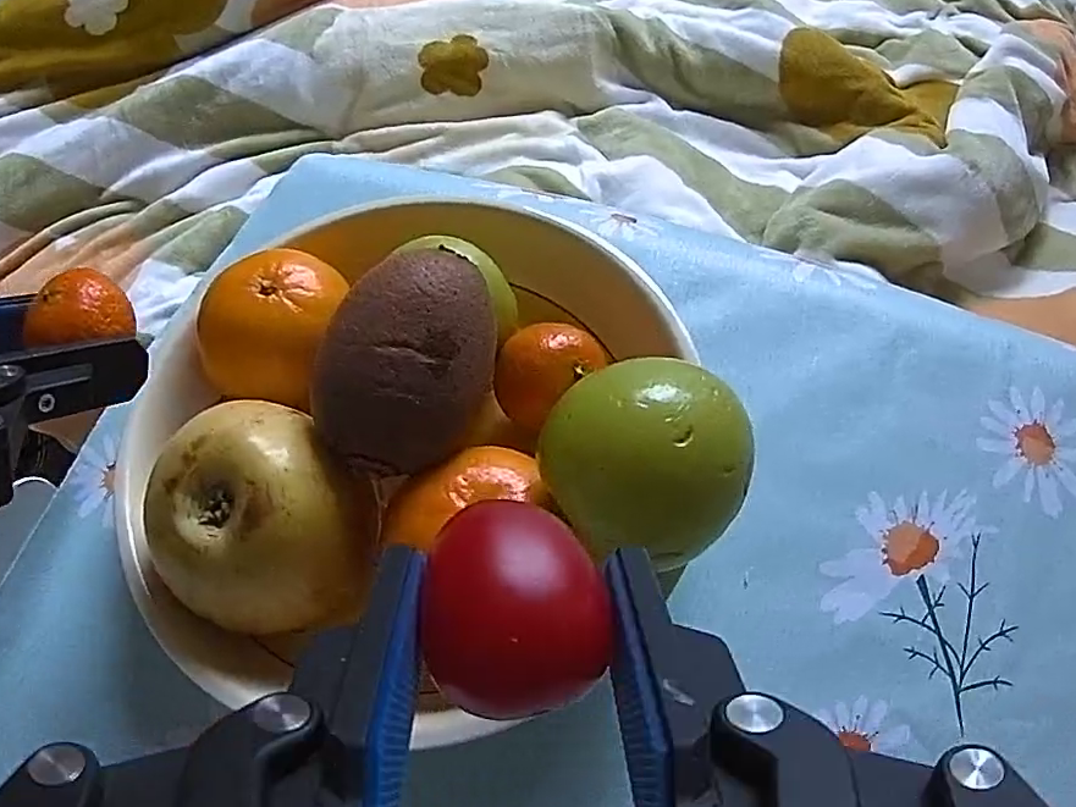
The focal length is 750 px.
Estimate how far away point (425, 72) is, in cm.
64.4
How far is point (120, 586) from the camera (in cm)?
24.8
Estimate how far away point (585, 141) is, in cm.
61.1
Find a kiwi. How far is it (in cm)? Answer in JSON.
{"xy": [401, 372], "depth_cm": 19.6}
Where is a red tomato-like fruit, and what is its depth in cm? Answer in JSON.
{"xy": [517, 626], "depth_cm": 10.3}
